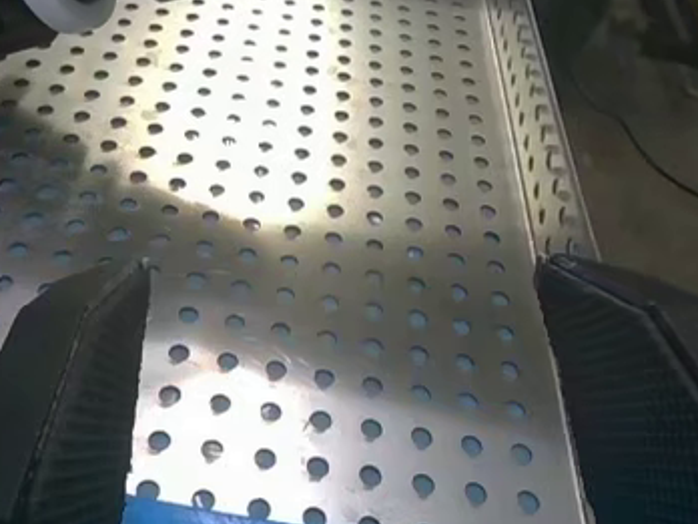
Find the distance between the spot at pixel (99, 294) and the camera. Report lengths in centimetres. around 8.6 centimetres
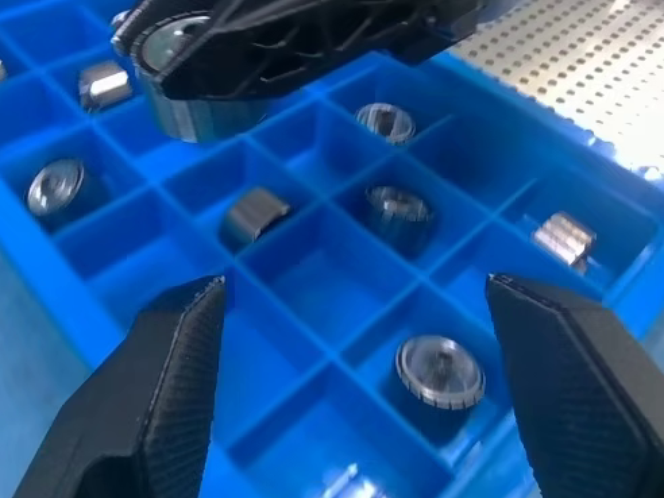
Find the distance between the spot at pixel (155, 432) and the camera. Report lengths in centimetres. around 6.2 centimetres
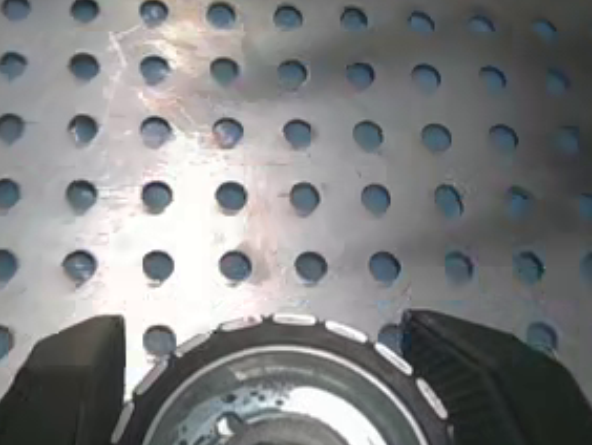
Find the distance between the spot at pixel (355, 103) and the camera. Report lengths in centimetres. around 17.8 centimetres
